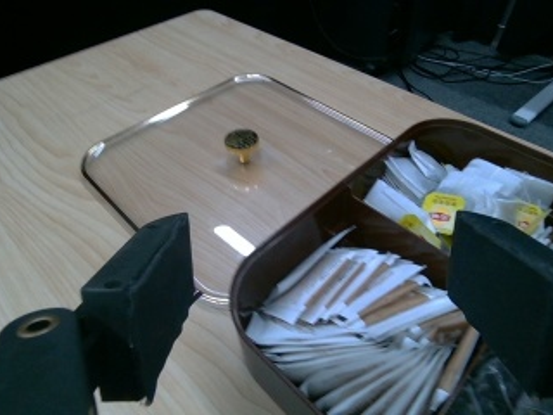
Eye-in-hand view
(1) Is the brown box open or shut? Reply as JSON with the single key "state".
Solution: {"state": "open"}
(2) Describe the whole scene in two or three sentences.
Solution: A brown divided box sits on a light wood-grain table, holding many thin white and brown packets in one section and tea bags with yellow tags in another. A clear square panel with a gold-coloured knob lies on the table next to it. Dark gripper fingers show at the lower left and right, and there are cables on the floor in the background.
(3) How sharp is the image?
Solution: Slightly soft and grainy
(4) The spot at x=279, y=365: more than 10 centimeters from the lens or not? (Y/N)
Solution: Y.
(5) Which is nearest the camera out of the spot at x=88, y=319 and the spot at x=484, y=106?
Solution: The spot at x=88, y=319.
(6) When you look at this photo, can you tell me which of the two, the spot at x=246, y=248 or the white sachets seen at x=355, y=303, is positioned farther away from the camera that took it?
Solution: The spot at x=246, y=248.
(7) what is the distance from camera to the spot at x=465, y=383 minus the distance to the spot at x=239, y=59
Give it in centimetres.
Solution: -33.7 centimeters.
